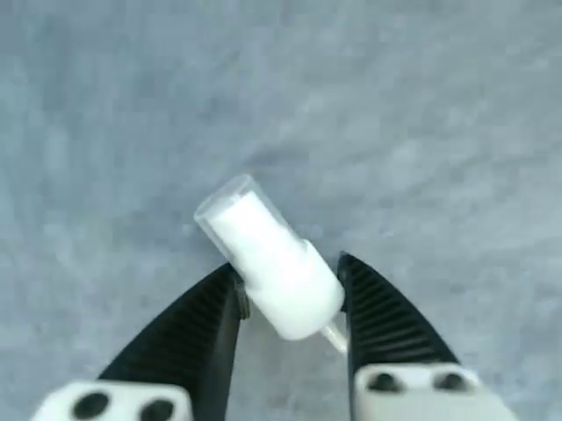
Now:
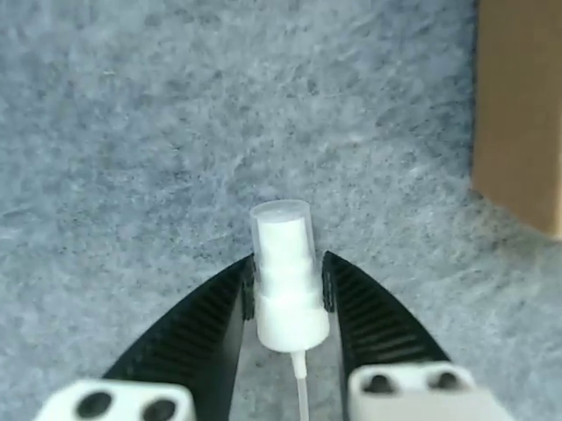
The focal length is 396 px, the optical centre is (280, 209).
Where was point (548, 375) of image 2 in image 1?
out of view
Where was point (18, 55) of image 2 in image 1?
out of view
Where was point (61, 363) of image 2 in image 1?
[73, 224]
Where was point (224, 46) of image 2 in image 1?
out of view
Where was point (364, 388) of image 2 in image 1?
on the gripper
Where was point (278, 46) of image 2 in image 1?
out of view
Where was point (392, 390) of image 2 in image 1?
on the gripper
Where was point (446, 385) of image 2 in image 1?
on the gripper
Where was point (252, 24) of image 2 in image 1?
out of view
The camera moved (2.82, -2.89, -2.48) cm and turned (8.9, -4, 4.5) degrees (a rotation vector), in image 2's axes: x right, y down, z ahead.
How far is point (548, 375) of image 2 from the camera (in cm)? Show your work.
Same point in image 1: out of view, so can't triangulate
Depth by eye ≈ 13.9 cm
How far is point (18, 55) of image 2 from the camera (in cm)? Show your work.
Same point in image 1: out of view, so can't triangulate
Depth by eye ≈ 11.0 cm
